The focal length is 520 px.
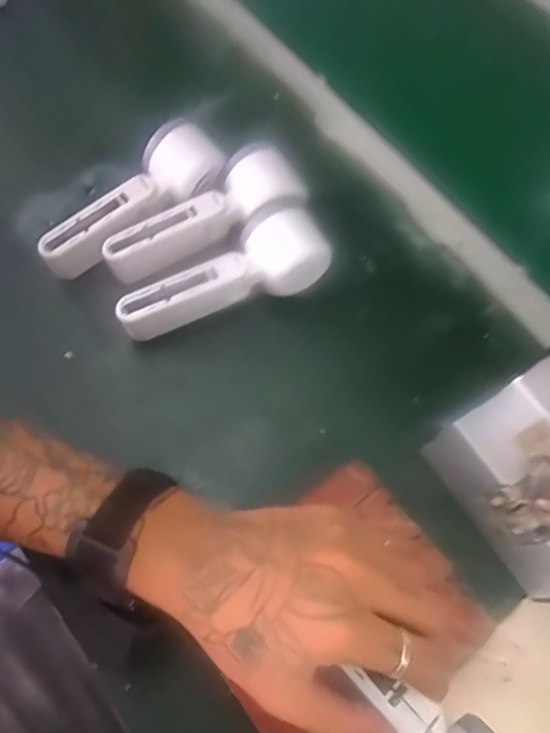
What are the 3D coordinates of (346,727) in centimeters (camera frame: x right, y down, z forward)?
(3.4, 17.1, 24.9)

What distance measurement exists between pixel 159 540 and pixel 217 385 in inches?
6.51

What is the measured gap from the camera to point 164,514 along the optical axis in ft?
0.91

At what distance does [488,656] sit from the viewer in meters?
0.34

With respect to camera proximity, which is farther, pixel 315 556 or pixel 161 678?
pixel 161 678

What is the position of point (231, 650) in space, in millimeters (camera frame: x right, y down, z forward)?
(-21, 134, 247)

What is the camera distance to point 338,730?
0.812 ft

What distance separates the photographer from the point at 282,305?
0.43 meters

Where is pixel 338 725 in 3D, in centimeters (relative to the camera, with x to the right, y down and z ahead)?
(3.0, 17.0, 24.8)

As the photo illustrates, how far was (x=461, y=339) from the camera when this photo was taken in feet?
1.42

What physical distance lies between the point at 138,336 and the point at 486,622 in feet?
0.98

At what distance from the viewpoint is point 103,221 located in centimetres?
40.3

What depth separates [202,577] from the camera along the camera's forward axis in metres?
0.26

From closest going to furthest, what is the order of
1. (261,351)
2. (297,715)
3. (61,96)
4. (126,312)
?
(297,715)
(126,312)
(261,351)
(61,96)

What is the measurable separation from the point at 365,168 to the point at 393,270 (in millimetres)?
102

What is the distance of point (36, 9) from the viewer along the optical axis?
0.59 m

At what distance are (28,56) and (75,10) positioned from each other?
8.3cm

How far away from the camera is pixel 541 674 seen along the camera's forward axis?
338 mm

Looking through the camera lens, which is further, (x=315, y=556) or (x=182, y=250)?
(x=182, y=250)

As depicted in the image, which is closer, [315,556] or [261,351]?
[315,556]

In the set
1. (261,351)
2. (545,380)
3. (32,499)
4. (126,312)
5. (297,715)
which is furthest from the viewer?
(261,351)

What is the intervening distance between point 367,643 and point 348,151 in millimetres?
400

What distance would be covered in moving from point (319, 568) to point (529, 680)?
197 millimetres
